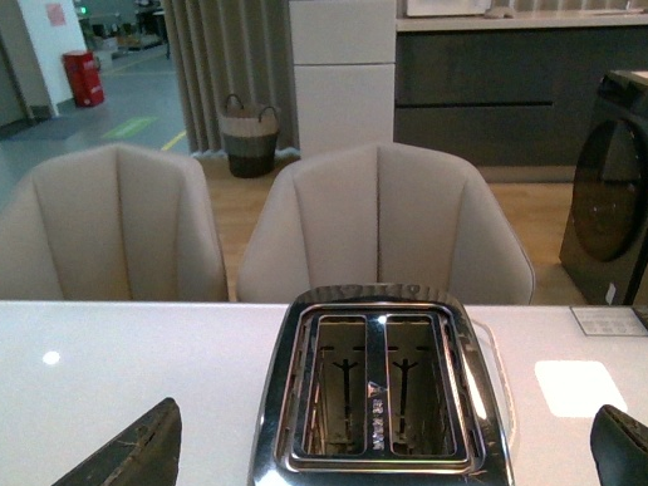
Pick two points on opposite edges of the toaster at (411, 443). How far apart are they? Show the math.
Physical size ≈ 15.4 cm
Opposite edges: (254, 443), (506, 443)
Size in the image = 506 − 254 = 252 px
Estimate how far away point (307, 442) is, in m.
0.310
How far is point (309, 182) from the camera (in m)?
0.883
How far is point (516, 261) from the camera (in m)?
0.842
